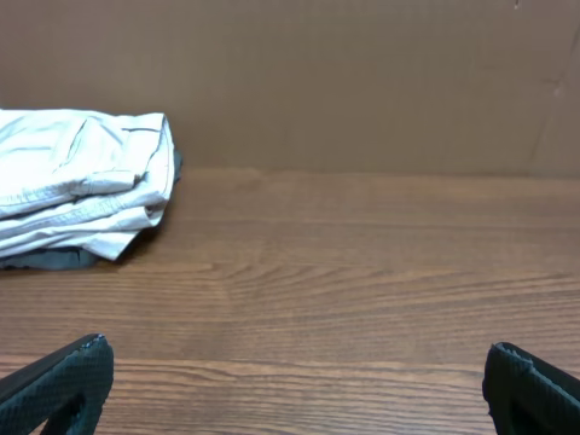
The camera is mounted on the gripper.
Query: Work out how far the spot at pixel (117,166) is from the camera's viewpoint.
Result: approximately 16.9 inches
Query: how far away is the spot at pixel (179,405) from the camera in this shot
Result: approximately 10.5 inches
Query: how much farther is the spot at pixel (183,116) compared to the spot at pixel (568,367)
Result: approximately 11.2 inches
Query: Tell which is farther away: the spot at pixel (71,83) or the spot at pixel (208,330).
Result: the spot at pixel (71,83)
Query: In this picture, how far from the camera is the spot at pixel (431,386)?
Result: approximately 11.1 inches
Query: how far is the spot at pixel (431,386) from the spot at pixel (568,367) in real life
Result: approximately 4.5 inches
